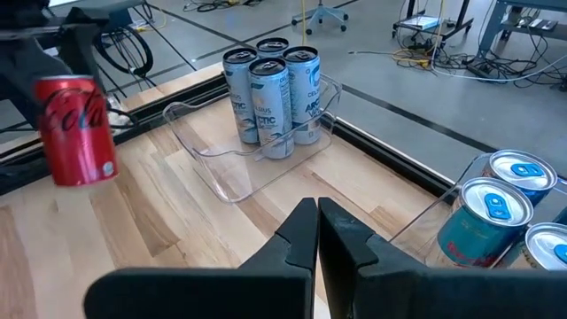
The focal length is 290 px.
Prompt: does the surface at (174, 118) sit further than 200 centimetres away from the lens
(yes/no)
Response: No

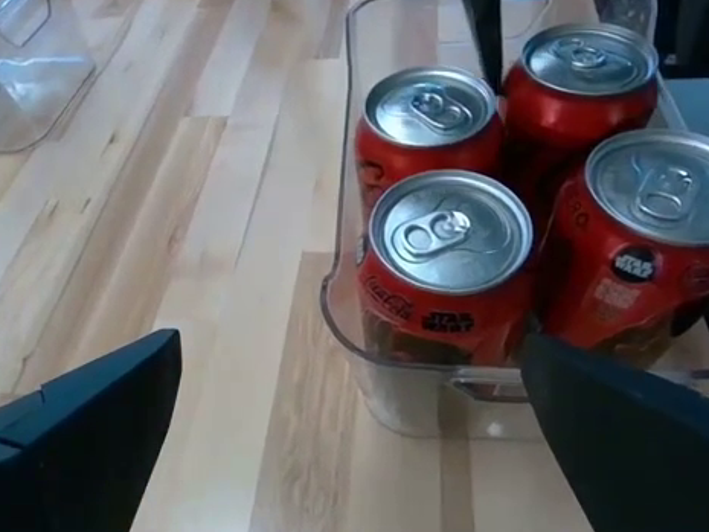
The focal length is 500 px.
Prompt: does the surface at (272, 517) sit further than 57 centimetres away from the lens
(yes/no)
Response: No

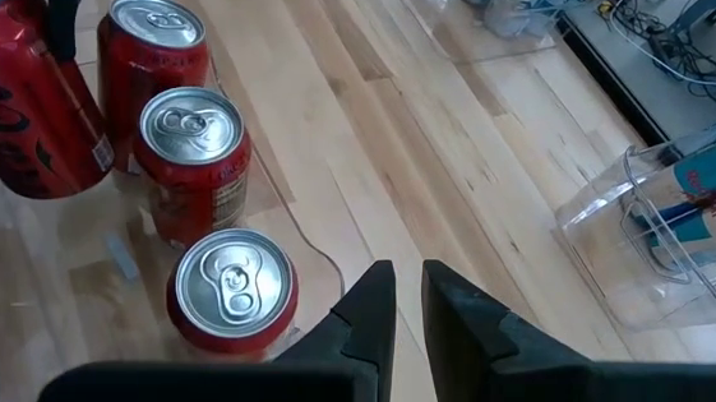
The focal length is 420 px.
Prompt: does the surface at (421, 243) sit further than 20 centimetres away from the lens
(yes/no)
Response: Yes

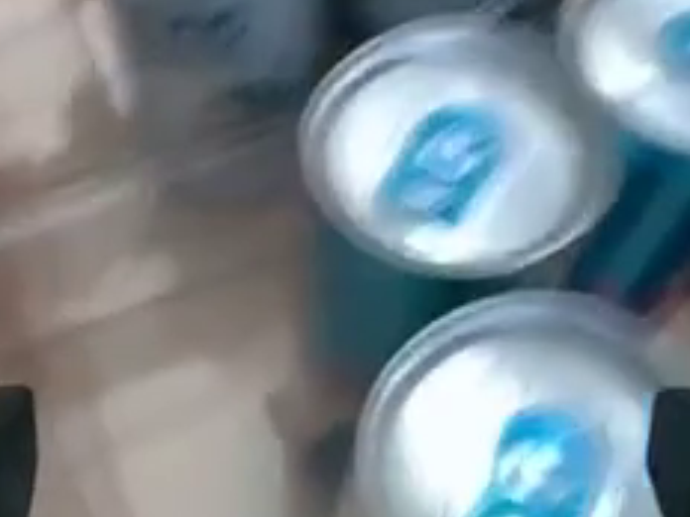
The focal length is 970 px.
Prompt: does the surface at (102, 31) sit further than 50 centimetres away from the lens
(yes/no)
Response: No

